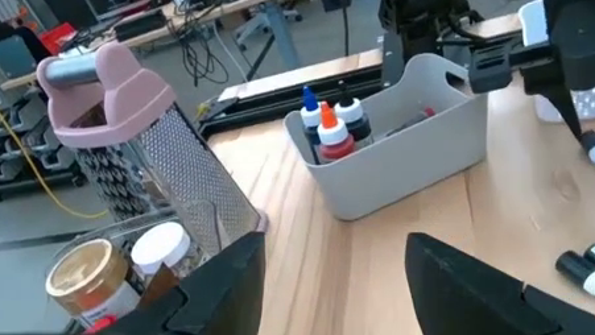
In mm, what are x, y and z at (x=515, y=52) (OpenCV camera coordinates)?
(174, -92, 341)

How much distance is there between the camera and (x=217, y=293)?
0.235ft

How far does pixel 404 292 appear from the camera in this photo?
0.349m

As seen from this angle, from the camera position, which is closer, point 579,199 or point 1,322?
point 579,199

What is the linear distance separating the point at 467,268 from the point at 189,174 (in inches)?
13.54

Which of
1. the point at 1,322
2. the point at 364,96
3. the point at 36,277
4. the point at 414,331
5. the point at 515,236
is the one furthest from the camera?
the point at 36,277

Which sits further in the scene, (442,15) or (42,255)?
(42,255)

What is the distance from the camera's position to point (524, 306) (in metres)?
0.065

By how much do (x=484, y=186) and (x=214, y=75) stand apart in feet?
8.995

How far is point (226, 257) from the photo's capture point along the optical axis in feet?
0.289

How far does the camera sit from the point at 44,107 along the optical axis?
2.703m

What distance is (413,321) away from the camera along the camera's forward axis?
0.325 metres

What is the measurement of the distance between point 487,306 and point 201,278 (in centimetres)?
4.9

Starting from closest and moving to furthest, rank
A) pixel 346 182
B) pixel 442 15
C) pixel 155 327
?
pixel 155 327 < pixel 346 182 < pixel 442 15

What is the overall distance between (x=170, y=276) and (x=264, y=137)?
1.254 feet

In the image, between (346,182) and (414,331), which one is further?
(346,182)

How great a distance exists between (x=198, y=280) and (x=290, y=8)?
4.024 meters

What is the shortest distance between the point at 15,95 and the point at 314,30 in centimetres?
213.6

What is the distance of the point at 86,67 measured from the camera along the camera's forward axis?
1.166 ft

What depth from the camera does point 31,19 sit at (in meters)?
2.647

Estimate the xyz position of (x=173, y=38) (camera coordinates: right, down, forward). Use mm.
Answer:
(-588, -609, 2040)

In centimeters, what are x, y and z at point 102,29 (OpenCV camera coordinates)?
(-107.7, -76.0, 237.0)

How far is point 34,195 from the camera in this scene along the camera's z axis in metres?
2.947
